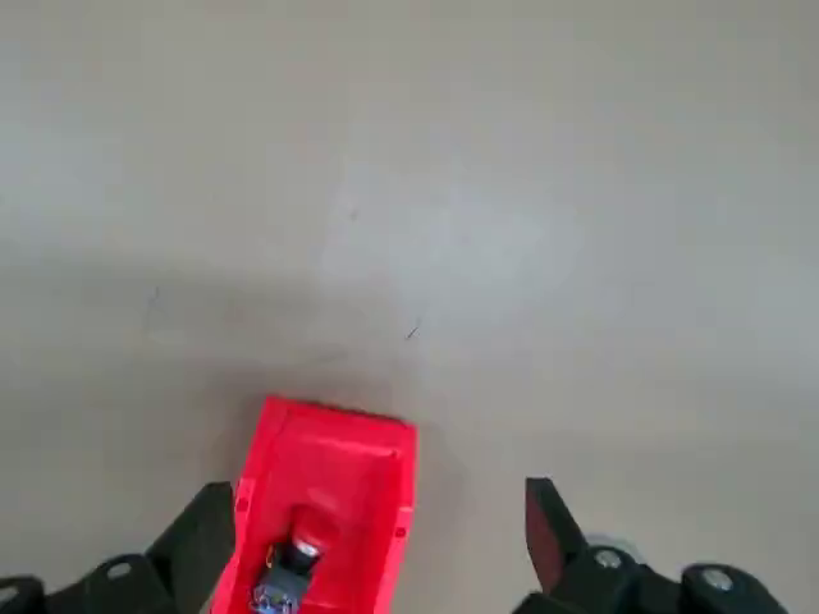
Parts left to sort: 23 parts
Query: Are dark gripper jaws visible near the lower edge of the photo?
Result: Yes, they are visible.
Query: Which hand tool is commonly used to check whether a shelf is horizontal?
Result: A spirit level
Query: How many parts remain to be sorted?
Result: 23 parts
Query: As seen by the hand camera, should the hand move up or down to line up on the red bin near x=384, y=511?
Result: down
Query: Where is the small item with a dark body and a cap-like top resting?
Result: It is resting in the red bin.
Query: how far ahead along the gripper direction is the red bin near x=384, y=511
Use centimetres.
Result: 18.7 centimetres
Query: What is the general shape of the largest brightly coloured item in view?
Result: Roughly rectangular
